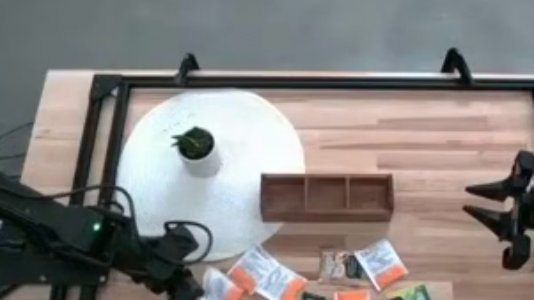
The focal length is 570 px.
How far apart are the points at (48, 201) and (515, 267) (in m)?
0.688
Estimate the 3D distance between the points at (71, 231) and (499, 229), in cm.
64.3
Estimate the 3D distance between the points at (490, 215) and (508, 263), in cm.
7.6
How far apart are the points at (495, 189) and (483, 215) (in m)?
0.050
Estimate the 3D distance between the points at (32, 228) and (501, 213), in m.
0.719
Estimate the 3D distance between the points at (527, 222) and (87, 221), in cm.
66.1
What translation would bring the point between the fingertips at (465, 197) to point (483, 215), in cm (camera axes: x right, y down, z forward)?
2.2, 2.7, -2.0
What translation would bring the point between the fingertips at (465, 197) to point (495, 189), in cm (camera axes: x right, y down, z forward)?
4.7, -1.4, -0.4
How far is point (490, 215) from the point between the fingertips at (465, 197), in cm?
5.0
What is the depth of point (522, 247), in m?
0.823
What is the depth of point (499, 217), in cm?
86.4
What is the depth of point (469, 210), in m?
0.886
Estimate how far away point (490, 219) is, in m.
0.880
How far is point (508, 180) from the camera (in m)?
0.889
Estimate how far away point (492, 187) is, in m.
0.893
